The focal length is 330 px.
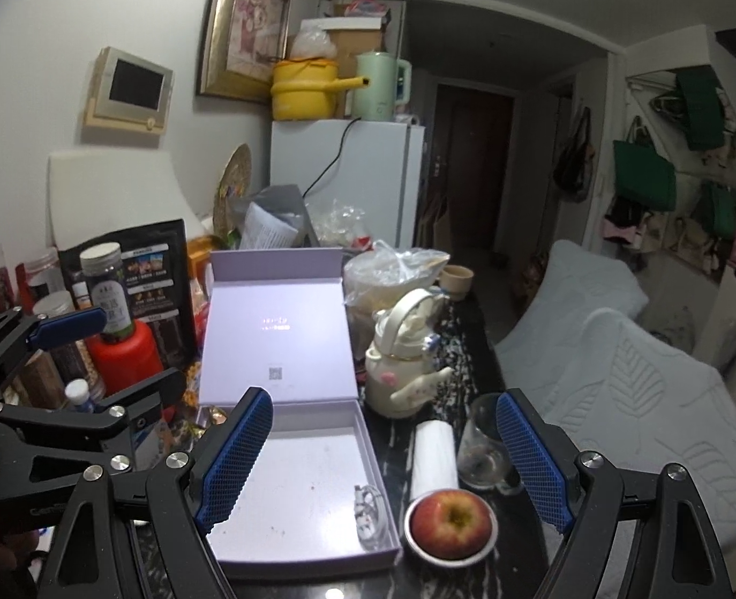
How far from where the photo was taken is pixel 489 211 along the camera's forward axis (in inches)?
141.82

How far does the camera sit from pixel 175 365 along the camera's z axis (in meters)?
0.470

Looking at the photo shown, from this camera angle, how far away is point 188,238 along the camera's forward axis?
587 mm

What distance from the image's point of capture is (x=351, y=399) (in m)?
0.430

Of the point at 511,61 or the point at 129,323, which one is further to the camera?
the point at 511,61

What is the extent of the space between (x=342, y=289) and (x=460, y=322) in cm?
34.1

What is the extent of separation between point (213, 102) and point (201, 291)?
550mm

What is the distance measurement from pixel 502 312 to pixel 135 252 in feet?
8.166

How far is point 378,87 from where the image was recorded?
0.892 meters

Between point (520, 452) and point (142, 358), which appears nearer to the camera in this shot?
point (520, 452)

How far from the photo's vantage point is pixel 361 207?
3.450 feet

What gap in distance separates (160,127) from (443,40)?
2.334 meters

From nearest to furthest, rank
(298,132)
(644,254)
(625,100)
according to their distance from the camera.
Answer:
(298,132) → (625,100) → (644,254)

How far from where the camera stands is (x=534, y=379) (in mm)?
753

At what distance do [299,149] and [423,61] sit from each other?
2.633m

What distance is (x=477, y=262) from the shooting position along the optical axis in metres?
3.449

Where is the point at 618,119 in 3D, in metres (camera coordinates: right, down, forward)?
(1.370, -1.005, 1.227)

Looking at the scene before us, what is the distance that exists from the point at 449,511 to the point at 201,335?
452 millimetres

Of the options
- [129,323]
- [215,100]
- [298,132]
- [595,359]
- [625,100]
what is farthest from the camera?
[625,100]

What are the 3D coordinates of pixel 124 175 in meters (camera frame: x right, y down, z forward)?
(-0.481, -0.240, 0.484)

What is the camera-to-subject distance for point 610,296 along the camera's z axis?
61.1 cm

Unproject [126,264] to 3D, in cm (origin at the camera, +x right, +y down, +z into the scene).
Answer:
(-35.9, -5.1, 39.2)

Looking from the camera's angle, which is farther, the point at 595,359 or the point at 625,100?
the point at 625,100
